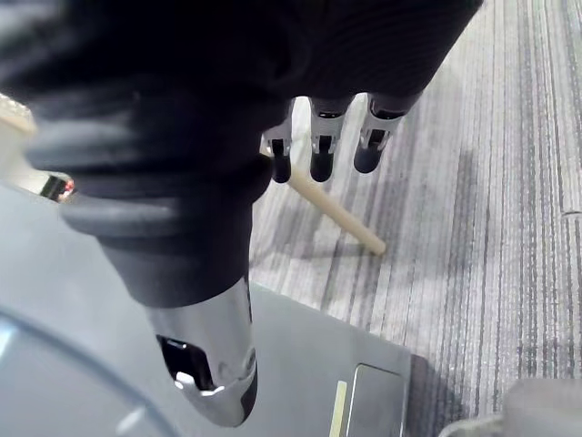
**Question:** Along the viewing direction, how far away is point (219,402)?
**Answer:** 3.3 in

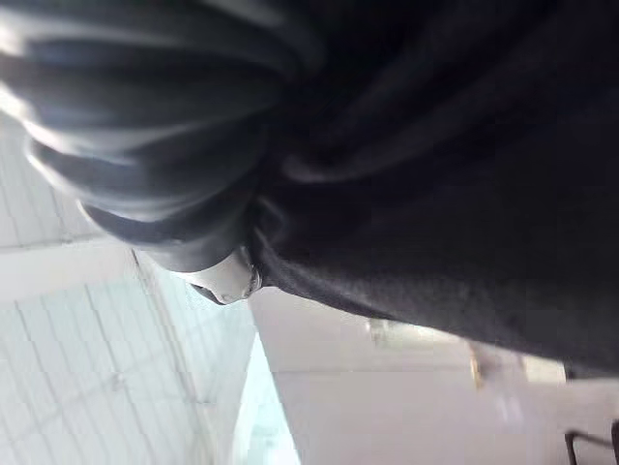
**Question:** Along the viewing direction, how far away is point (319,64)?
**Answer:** 2.3 in

